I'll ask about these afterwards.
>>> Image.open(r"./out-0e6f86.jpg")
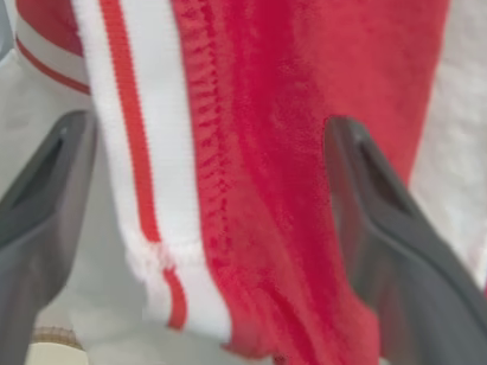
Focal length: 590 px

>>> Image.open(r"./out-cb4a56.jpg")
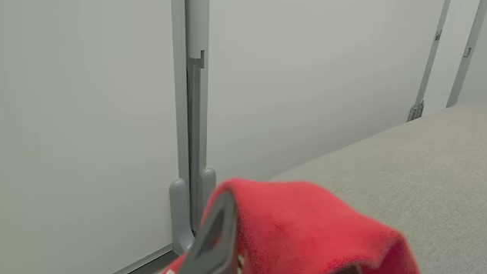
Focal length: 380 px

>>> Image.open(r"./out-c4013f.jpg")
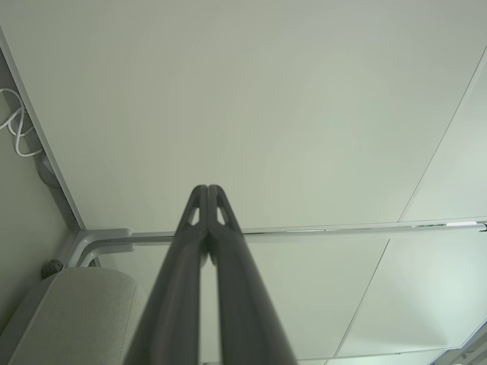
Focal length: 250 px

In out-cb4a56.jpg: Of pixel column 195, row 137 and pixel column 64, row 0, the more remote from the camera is pixel column 195, row 137.
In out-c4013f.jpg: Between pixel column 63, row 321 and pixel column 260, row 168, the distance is 63.8 cm.
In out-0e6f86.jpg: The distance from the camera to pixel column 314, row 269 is 12.2 cm.
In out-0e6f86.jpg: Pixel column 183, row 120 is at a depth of 10.3 cm.
